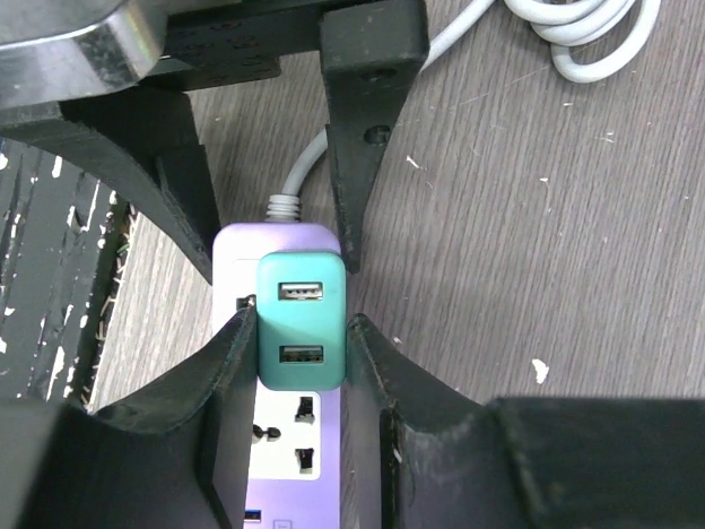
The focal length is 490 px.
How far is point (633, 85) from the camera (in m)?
0.211
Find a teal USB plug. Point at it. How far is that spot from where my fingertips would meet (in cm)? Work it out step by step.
Where the fingertips would meet: pixel (300, 323), depth ≈ 14.9 cm
Teal USB plug: pixel (301, 277), depth ≈ 13.9 cm
Ahead = object depth − fingertip depth = 13.9 − 14.9 = -1.0 cm
Right of the fingertips ≈ 0.0 cm
Down from the fingertips ≈ -1.4 cm
Distance = √(ahead² + right² + down²) = √((-1.0)² + 0.0² + (-1.4)²) = 1.7 cm
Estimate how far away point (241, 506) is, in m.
0.110
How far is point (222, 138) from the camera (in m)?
0.222
